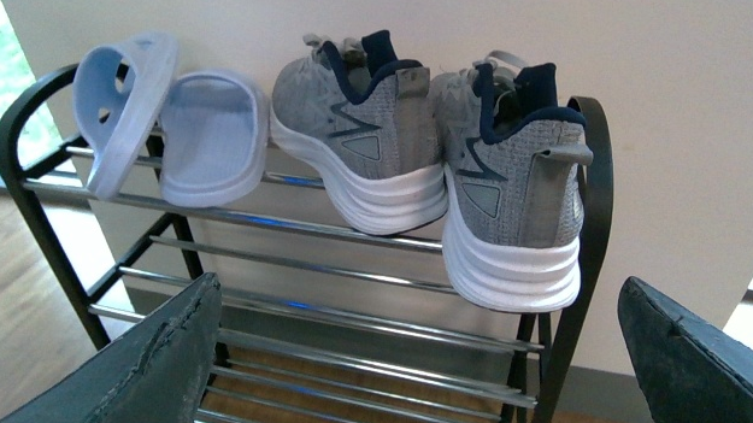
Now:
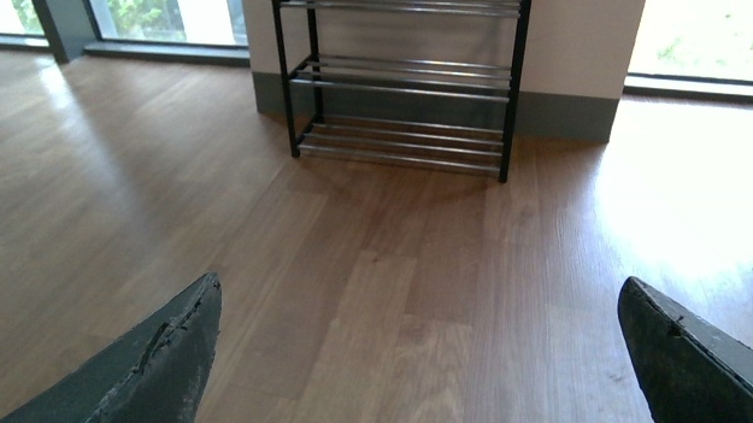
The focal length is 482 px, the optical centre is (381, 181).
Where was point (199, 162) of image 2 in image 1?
hidden
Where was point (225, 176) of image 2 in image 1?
hidden
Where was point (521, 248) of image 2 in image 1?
hidden
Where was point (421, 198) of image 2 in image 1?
hidden
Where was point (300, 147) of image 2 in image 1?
hidden
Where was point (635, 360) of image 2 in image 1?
on the gripper
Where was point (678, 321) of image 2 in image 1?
on the gripper
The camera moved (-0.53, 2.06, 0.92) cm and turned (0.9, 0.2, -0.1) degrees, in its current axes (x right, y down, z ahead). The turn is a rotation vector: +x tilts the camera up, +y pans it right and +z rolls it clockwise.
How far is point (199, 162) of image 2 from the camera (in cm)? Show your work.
Same point in image 1: hidden, so can't triangulate
Estimated depth ≈ 119.2 cm
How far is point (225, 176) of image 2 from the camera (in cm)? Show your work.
Same point in image 1: hidden, so can't triangulate
Estimated depth ≈ 113.1 cm
